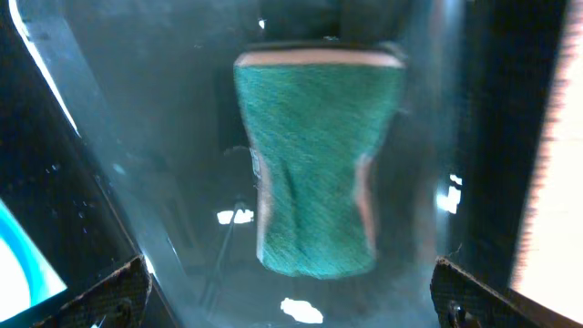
Q1. The green sponge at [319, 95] is the target. How far do I shift sideways and vertically to align?
A1. 1.0 cm to the right and 5.1 cm up

Q2. Would the green sponge remain out ahead of the end effector after it moves 1 cm forward?
A2. yes

